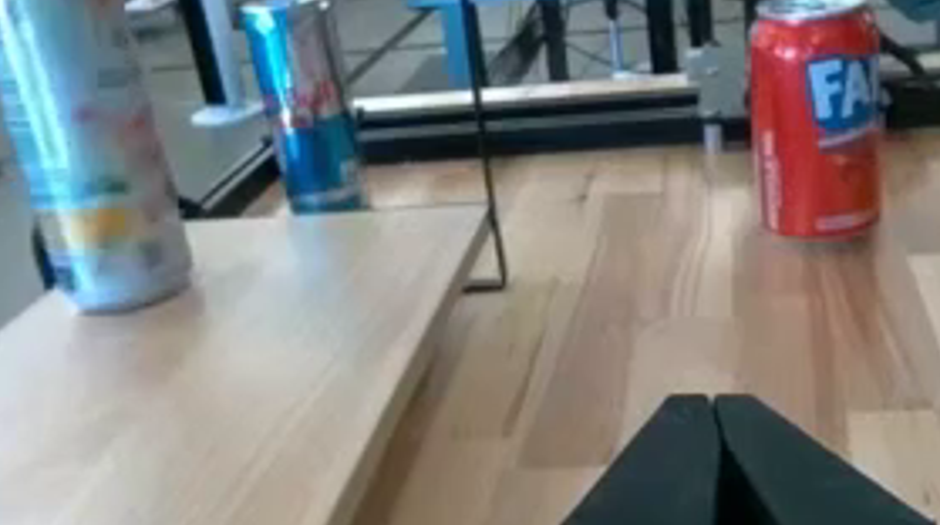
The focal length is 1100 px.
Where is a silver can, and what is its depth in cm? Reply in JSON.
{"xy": [52, 28], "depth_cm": 42.9}
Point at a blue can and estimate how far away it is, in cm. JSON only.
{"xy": [284, 18], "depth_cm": 64.7}
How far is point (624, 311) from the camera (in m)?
0.537
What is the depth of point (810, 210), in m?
0.565
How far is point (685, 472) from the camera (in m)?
0.085
